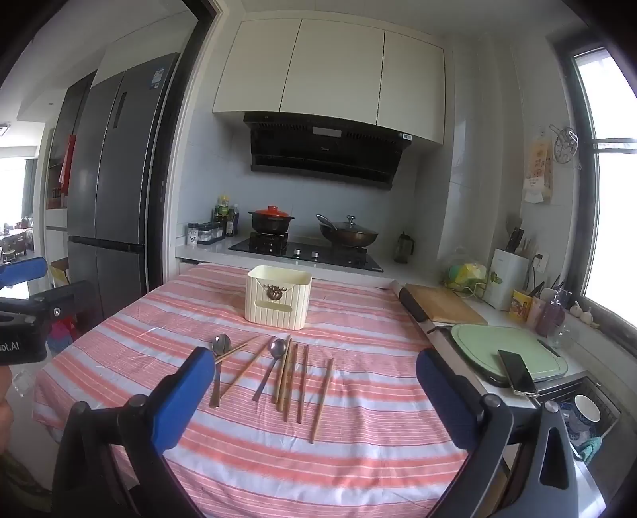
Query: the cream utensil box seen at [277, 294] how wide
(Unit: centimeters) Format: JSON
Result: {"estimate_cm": 16.0}
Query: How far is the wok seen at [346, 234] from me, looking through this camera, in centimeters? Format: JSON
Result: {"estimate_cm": 118.3}
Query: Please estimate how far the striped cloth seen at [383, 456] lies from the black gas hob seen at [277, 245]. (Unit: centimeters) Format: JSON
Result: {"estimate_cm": 112.1}
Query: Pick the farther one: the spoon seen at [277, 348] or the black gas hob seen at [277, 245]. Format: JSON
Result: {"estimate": "black gas hob"}
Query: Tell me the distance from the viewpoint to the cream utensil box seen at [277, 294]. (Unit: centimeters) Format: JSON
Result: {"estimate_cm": 59.7}
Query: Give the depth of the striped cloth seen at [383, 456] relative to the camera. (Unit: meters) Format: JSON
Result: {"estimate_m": 0.276}
